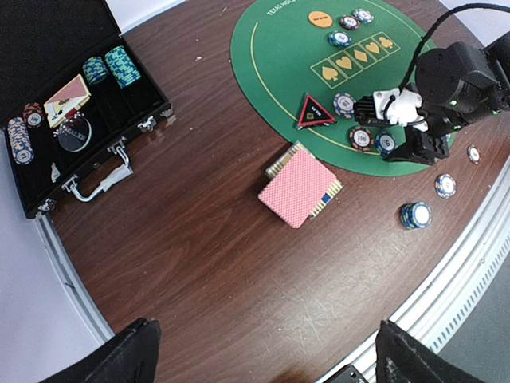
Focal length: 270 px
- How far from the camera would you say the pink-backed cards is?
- 34.3 cm
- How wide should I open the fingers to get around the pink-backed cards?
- 8.9 cm
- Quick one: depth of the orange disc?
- 45.1 cm
